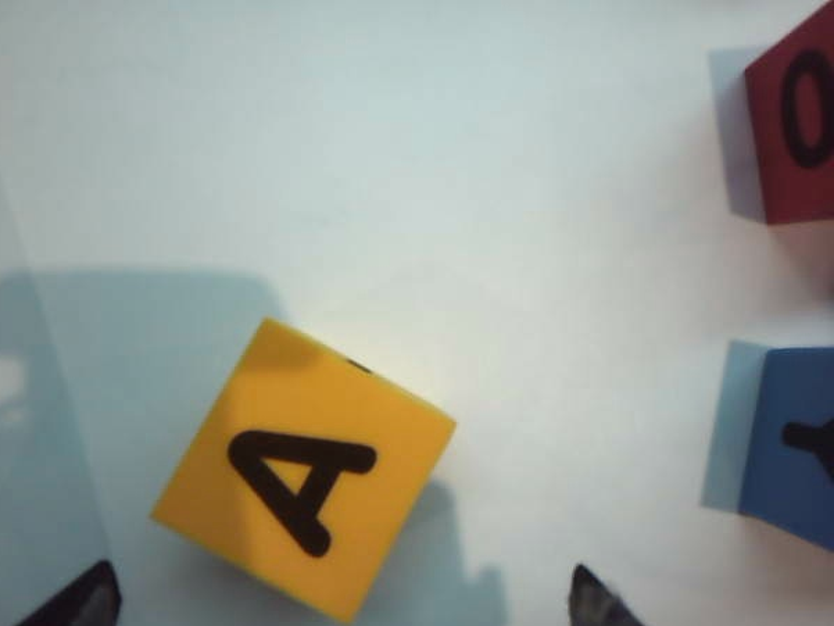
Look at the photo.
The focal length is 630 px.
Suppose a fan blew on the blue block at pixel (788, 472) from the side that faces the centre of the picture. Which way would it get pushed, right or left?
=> Right
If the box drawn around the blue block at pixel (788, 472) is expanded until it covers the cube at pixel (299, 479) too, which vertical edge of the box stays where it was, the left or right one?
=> Right
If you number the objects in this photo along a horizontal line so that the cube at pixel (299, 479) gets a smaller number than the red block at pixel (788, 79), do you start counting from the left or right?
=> Left
